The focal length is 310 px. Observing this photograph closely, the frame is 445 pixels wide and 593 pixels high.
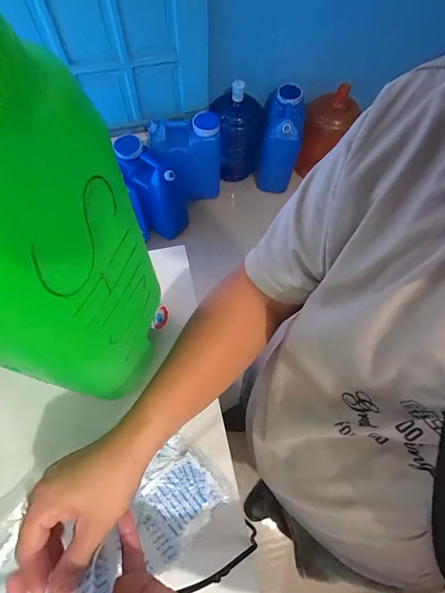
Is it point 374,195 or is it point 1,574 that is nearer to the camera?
point 374,195

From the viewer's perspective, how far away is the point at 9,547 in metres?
0.362

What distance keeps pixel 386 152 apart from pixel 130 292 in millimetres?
234

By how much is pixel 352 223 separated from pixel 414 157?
0.056 meters

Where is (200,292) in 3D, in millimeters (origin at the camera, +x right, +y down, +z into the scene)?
(-128, -23, 1792)

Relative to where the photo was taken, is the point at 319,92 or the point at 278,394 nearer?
the point at 278,394

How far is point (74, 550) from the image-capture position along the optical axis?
26.6 centimetres

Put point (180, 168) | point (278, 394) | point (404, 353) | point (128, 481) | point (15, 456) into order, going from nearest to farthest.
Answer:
point (404, 353), point (128, 481), point (278, 394), point (15, 456), point (180, 168)

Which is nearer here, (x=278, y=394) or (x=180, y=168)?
(x=278, y=394)

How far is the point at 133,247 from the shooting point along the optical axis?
27.3 cm

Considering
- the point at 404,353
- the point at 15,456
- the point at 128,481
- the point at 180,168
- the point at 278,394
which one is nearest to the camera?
the point at 404,353

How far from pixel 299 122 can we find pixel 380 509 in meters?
1.541

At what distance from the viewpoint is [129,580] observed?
288mm

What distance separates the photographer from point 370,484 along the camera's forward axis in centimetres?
26.9

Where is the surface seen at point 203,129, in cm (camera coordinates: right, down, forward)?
(-8.0, -70.0, 131.7)

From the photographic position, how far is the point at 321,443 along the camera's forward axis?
0.998ft

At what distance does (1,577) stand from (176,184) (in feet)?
4.402

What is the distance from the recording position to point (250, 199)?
1780 millimetres

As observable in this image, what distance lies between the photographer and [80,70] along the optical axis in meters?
1.117

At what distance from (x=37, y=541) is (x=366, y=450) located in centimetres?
28.6

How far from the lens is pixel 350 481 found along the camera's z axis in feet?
0.922

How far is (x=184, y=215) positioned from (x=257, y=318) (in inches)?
52.27

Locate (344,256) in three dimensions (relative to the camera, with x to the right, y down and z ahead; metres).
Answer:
(0.094, -0.031, 0.243)
